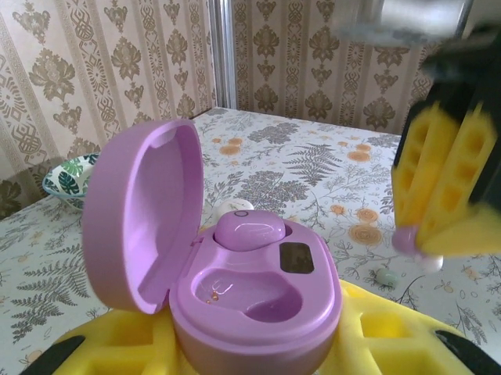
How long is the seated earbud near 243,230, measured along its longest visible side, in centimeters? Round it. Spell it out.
two centimetres
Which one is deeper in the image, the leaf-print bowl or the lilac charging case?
the leaf-print bowl
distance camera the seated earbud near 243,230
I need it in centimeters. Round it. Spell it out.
nine centimetres
